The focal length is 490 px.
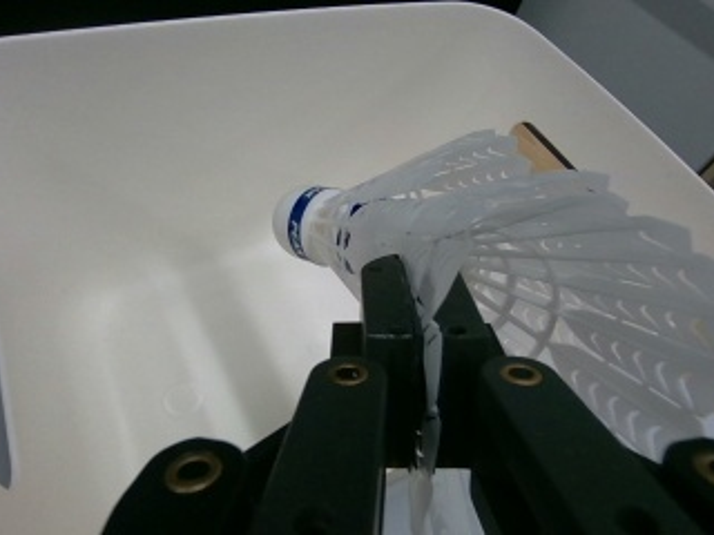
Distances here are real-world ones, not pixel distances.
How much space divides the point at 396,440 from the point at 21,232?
0.196 metres

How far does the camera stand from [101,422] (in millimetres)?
227

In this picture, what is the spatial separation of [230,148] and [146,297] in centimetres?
9.7

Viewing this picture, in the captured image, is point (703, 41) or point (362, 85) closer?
point (362, 85)

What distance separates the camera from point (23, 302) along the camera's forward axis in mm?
204

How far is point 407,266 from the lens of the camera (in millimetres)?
115

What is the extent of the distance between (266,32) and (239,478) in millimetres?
198

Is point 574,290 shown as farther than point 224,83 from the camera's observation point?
No

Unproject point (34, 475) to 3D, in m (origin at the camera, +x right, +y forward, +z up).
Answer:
(-0.105, 0.158, -0.068)

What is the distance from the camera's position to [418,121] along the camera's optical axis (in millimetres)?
289

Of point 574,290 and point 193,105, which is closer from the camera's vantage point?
point 574,290

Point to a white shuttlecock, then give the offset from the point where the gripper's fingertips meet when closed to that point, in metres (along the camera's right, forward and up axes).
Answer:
(516, 257), offset (0.041, 0.043, 0.010)

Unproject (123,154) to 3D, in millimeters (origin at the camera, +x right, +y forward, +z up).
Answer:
(-105, 219, 51)

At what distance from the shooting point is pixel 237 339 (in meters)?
0.268

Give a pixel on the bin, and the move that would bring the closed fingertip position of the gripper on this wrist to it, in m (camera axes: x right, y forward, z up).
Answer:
(117, 310), offset (-0.140, 0.151, -0.017)

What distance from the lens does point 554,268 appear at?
6.06 inches

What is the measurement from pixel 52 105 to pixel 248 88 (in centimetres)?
8.0

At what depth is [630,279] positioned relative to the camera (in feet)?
0.486

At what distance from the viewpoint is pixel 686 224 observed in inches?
7.63
